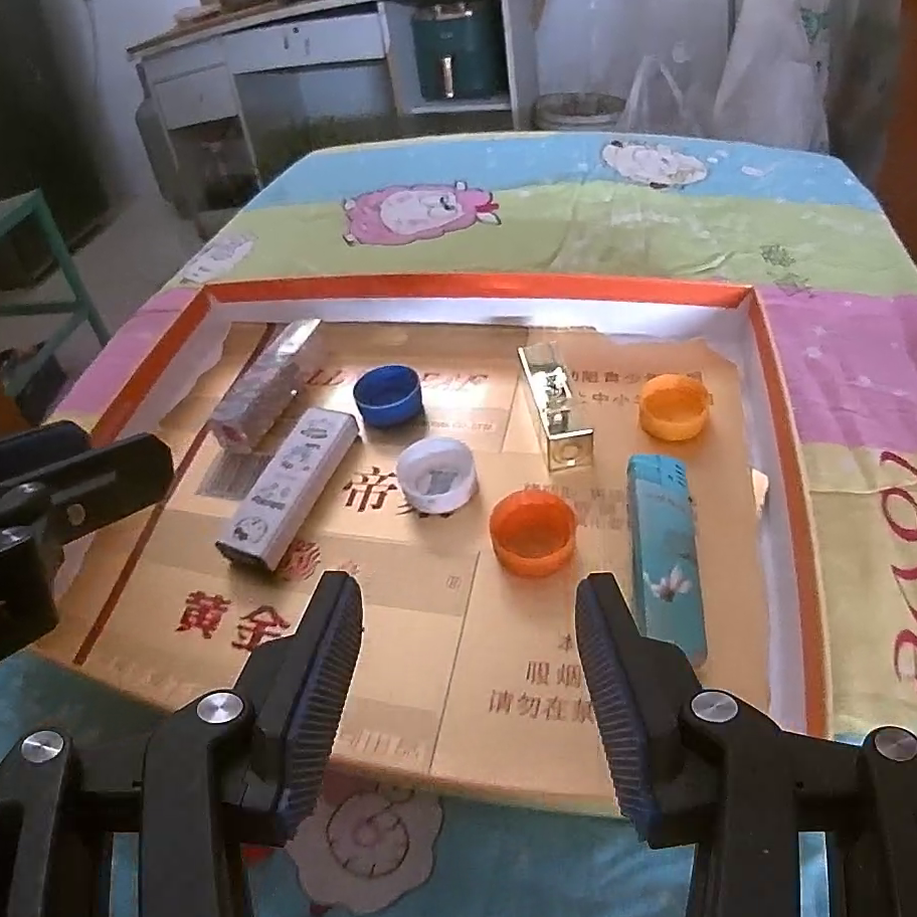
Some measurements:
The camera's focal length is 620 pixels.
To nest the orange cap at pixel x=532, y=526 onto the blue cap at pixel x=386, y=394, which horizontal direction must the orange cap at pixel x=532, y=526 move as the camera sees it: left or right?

left

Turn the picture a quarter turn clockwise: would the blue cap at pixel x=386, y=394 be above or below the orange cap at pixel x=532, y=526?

above

